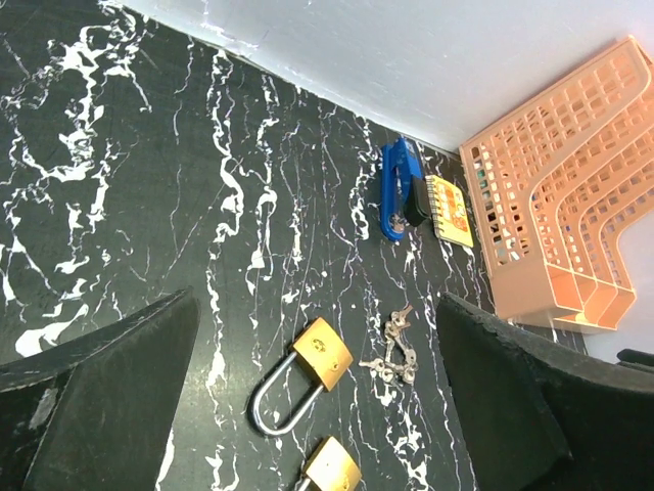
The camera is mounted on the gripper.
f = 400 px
Operator: How is the blue stapler positioned relative to the gripper's fingertips? Answer with x, y, z in cm, where the camera axes are x right, y down, z forward.
Robot: (10.8, -7.2, 34.9)
Operator: Tell me where the brass padlock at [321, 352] is, measured from the fingertips: x, y, z in cm, camera axes x right, y down, z forward.
Robot: (0.4, 7.9, 22.8)
